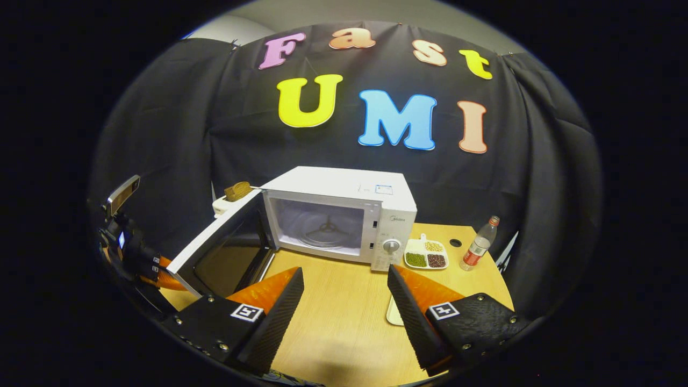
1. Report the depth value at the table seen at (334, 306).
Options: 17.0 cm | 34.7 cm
34.7 cm
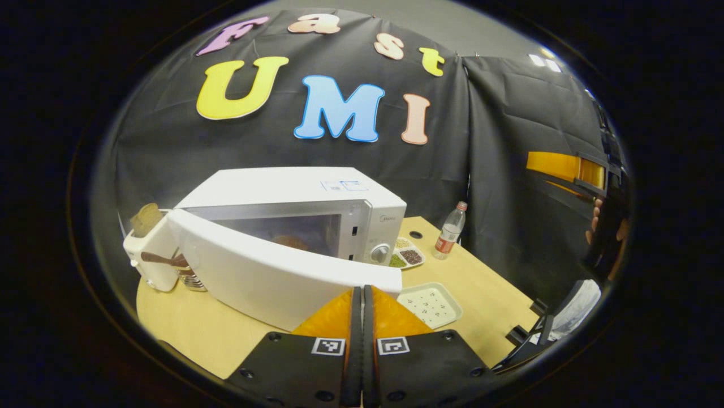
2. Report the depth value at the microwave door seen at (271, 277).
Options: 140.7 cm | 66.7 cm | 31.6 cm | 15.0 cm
15.0 cm
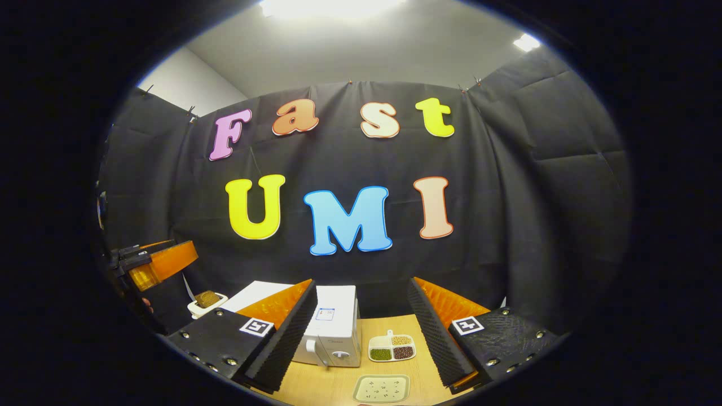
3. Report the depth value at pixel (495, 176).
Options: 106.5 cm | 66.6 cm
66.6 cm
